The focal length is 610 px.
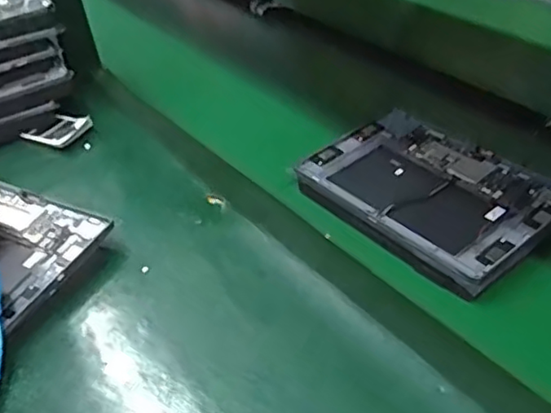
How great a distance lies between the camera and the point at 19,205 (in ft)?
2.243

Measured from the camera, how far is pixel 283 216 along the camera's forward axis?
0.658m

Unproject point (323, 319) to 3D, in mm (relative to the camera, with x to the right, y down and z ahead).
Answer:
(43, 101, 535)

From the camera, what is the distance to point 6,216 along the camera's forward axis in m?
0.670

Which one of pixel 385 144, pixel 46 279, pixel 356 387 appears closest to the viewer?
pixel 356 387

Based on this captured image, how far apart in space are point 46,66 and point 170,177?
0.883ft

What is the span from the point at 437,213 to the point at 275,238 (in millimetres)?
166

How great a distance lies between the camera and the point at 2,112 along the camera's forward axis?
0.828 m

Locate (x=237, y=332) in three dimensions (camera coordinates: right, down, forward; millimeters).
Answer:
(-34, 114, 543)

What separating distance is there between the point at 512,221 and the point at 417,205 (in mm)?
93

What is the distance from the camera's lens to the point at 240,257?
62.1 cm

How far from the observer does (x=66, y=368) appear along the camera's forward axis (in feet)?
1.757

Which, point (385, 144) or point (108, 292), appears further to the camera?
point (385, 144)

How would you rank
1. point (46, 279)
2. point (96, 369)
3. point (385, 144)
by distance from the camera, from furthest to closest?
point (385, 144)
point (46, 279)
point (96, 369)

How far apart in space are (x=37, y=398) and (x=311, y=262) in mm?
275

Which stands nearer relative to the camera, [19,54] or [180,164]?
[180,164]

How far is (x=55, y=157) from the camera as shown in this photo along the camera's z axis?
0.822 metres

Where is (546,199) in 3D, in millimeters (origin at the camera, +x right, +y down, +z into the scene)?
(272, -6, 605)

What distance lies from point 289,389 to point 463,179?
301 millimetres

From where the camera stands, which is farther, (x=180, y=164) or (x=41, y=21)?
(x=41, y=21)

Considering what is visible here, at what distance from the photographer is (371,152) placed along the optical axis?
2.313 ft

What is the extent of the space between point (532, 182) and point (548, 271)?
11.7cm

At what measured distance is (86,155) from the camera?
2.696ft
